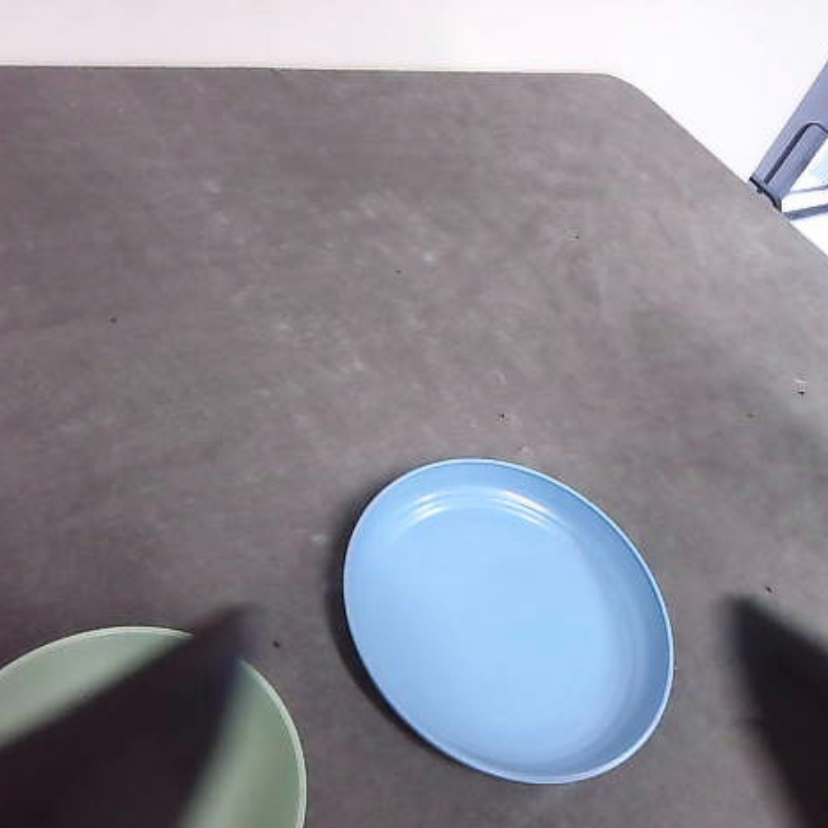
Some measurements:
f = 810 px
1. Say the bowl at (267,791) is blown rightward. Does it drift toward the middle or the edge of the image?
the middle
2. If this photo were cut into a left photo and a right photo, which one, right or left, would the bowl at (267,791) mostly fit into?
left
